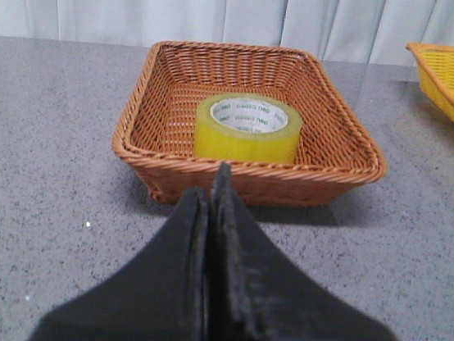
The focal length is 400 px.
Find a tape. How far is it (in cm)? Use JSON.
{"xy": [238, 119], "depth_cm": 46.0}
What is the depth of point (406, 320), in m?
0.289
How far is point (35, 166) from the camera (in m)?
0.413
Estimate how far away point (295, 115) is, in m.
0.423
